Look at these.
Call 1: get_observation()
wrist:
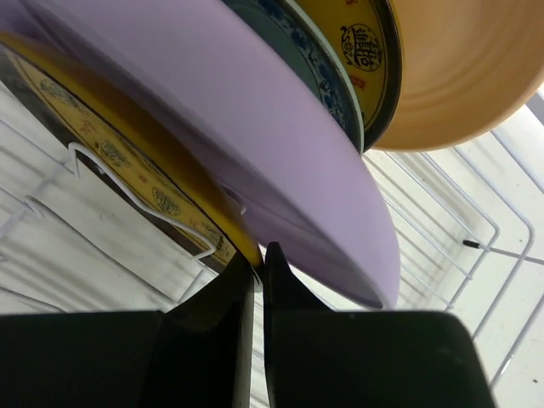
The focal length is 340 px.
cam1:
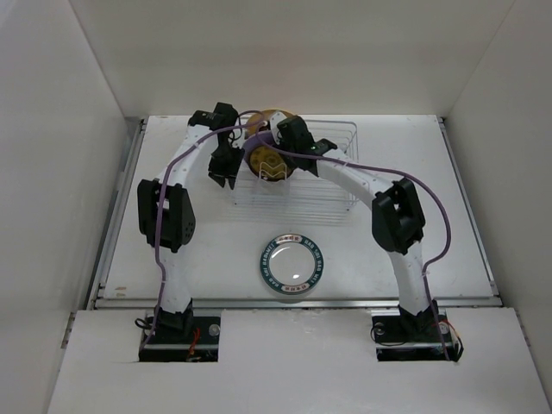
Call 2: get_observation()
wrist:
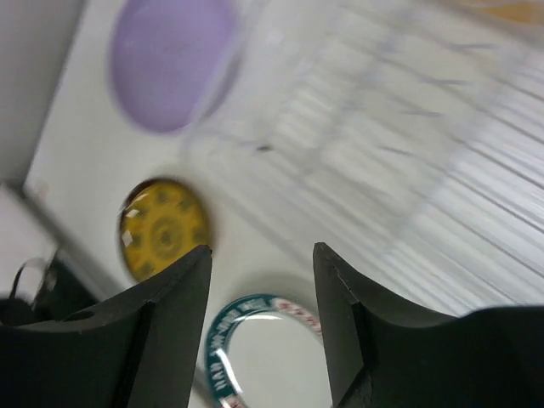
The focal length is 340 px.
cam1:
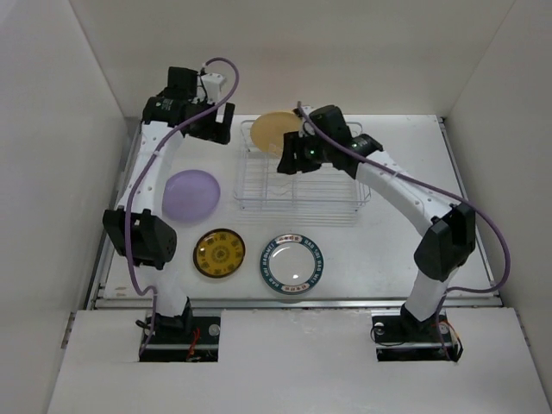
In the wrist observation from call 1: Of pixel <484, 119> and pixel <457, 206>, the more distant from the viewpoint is pixel <457, 206>.
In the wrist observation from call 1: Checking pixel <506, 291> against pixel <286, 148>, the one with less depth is pixel <286, 148>.
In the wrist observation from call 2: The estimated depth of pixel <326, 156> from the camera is 13.8 in.
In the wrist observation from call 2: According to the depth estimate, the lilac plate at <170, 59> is 17.0 in from the camera.
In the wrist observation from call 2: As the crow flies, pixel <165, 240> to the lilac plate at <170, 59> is 9.2 in.
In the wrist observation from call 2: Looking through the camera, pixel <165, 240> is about 17.1 in away.
